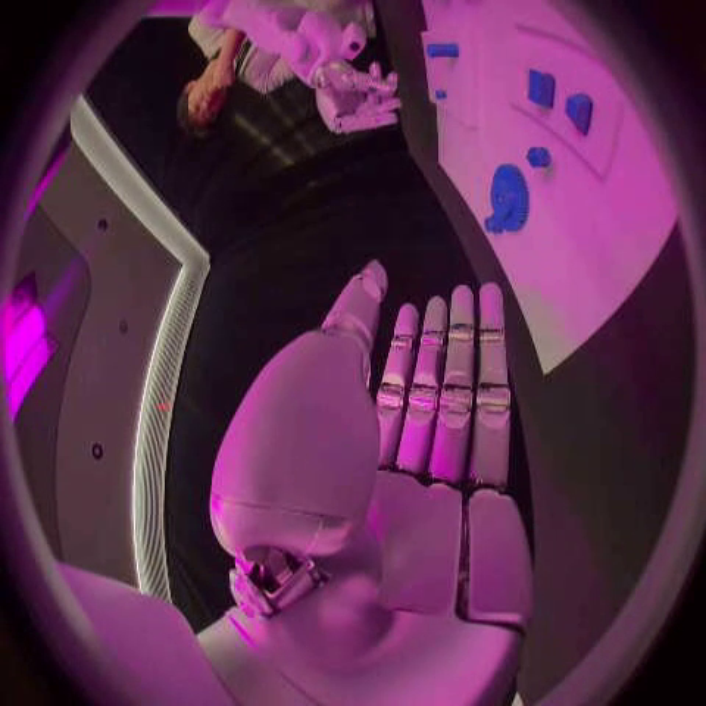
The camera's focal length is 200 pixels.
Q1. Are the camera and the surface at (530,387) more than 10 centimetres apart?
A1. yes

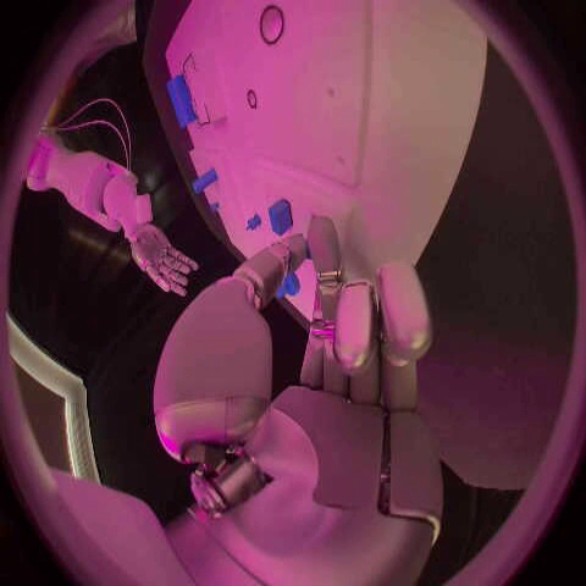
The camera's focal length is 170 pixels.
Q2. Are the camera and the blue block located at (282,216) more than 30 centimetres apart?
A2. no

